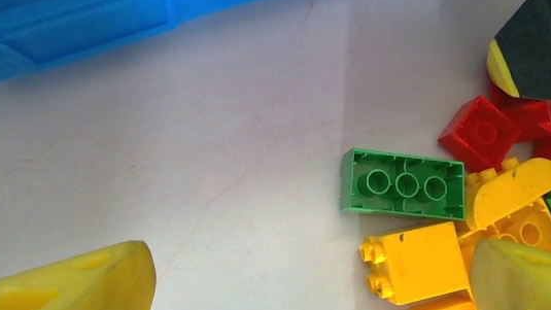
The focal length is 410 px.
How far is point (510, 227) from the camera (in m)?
0.218
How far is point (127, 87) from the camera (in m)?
0.225
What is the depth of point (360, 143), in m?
0.239
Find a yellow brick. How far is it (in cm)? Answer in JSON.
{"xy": [415, 265], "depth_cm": 19.3}
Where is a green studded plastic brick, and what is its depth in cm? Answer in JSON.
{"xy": [383, 182], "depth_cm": 21.7}
